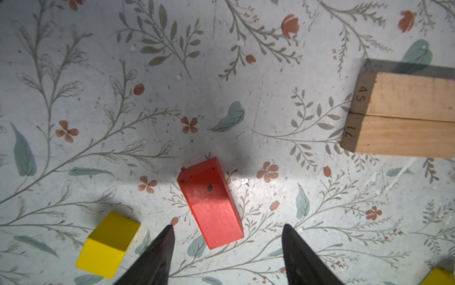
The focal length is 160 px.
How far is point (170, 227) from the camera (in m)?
0.09
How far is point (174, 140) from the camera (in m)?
0.12
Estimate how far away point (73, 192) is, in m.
0.12
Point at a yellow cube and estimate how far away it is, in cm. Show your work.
Pixel: (108, 241)
Edge pixels: (89, 235), (125, 254)
Span in the image = √((125 - 89)² + (254 - 235)²) = 41 px
True span ≈ 2.5 cm
Depth = focal length × true span / span in the image = 160 × 2.5 / 41 = 9.8 cm
